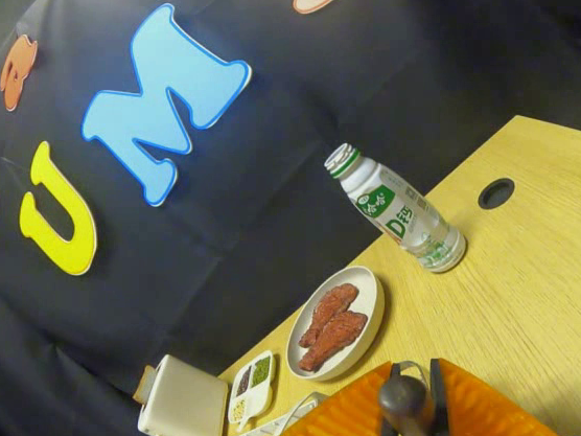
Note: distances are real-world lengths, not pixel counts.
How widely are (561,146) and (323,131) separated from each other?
380 mm

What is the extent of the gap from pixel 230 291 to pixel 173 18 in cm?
64.5

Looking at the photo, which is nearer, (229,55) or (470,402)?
(470,402)

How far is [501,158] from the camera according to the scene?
43.6 cm

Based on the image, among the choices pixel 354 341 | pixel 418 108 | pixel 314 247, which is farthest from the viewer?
pixel 314 247

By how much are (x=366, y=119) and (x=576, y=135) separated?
34.0 centimetres

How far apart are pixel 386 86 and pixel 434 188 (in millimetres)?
228

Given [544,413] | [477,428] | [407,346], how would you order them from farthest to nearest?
[407,346] > [544,413] > [477,428]

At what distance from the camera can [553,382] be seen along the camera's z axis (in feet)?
0.511

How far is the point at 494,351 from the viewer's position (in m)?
0.222

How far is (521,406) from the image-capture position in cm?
16.4

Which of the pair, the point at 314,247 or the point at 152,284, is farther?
the point at 152,284

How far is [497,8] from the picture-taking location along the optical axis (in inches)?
16.43

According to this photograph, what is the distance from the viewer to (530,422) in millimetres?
68

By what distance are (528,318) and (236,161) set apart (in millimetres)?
536

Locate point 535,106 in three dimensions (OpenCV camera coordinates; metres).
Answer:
(0.426, -0.250, 0.478)

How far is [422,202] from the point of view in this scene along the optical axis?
0.338 metres

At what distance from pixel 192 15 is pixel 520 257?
2.314 ft

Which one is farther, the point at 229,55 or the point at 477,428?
the point at 229,55

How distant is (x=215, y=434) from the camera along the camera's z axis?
51.9 centimetres

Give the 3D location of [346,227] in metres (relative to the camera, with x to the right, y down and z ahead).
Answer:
(0.102, 0.020, 0.624)

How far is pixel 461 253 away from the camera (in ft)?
1.114

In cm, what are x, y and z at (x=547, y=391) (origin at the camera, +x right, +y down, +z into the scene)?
(16.1, 14.0, 15.5)
